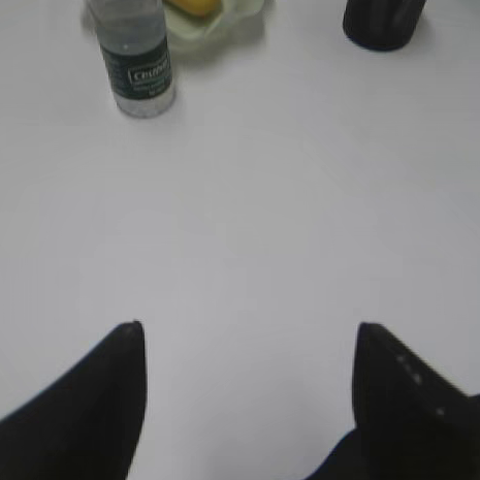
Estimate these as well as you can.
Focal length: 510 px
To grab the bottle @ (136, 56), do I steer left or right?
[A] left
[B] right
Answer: A
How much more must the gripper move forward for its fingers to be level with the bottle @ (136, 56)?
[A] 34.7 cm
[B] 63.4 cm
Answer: A
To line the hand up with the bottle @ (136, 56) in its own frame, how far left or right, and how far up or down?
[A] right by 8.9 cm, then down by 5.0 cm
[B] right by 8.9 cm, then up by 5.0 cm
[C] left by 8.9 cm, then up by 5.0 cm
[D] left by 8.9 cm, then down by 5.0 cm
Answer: C
